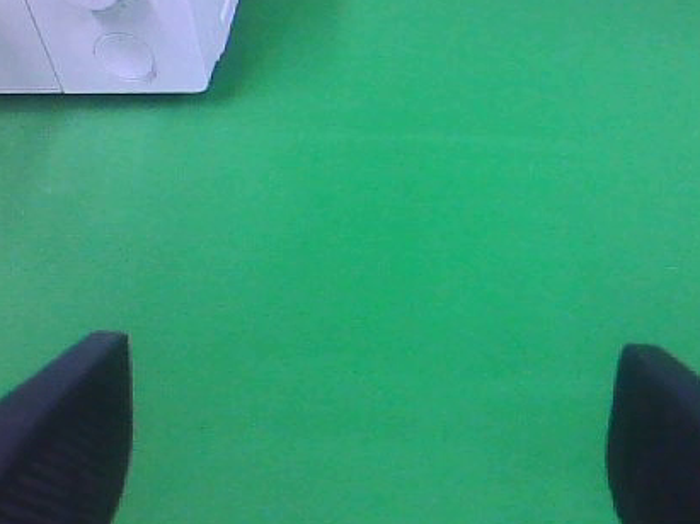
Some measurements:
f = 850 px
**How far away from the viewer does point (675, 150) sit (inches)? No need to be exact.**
19 in

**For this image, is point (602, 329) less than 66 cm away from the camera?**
yes

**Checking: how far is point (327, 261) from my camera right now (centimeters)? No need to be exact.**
46 cm

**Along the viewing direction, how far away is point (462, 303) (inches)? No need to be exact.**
17 in

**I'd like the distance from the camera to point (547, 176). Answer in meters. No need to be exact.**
0.48 m

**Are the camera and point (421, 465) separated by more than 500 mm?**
no

